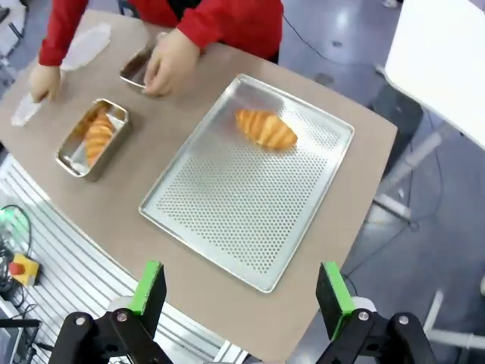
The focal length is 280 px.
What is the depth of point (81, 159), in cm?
58.3
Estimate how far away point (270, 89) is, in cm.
62.9
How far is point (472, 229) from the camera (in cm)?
134.2
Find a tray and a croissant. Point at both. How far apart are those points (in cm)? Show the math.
Tray: at (239, 201), depth ≈ 54.3 cm
Croissant: at (263, 127), depth ≈ 54.5 cm
Offset across the image ≈ 15.6 cm
Depth offset = 54.5 - 54.3 = 0.2 cm
Total distance = sqrt(offset across the image^2 + depth offset^2) = sqrt(15.6^2 + 0.2^2) = 15.6 cm
